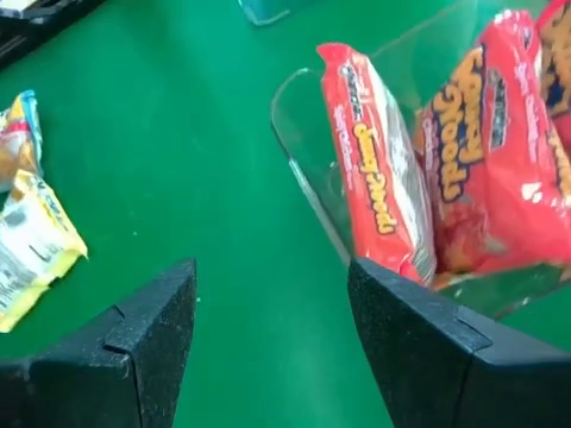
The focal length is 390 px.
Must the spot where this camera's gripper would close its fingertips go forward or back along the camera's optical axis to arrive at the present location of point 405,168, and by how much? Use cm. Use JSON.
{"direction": "forward", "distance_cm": 10.8}

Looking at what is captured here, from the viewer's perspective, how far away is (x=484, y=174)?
0.207 m

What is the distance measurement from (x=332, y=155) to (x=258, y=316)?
14.9 centimetres

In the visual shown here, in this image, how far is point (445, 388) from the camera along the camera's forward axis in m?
0.070

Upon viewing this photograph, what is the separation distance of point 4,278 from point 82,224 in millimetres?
89

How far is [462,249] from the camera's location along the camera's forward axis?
222 millimetres

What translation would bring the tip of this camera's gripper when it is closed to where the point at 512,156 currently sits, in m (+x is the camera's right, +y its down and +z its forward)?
(0.109, -0.046, 0.086)

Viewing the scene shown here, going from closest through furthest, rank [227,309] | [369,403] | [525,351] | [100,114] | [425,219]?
1. [525,351]
2. [425,219]
3. [369,403]
4. [227,309]
5. [100,114]

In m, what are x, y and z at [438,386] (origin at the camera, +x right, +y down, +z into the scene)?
(0.027, 0.031, 0.071)

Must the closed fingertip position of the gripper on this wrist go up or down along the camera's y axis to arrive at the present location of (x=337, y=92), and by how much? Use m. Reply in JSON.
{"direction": "up", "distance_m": 0.085}

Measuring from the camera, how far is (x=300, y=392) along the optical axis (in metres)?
0.277

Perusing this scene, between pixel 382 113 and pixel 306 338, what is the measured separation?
0.556 ft

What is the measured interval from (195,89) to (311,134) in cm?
15.0

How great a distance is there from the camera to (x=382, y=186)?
190 millimetres

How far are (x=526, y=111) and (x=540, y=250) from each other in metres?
0.067

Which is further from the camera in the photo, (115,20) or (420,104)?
(115,20)

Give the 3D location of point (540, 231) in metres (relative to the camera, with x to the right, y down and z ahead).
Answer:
(0.112, 0.008, 0.182)

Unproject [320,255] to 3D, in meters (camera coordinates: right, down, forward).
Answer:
(0.027, 0.032, 0.309)

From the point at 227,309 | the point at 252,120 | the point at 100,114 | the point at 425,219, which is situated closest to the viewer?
the point at 425,219

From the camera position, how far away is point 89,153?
423 mm

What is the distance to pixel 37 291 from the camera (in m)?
0.358

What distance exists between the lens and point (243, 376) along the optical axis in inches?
11.46

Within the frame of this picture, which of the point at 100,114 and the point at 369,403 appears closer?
the point at 369,403

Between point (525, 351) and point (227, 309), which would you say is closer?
point (525, 351)

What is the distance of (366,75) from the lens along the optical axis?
21.7 cm

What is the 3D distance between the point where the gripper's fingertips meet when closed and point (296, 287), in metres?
0.200

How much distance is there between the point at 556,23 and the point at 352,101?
0.399 ft
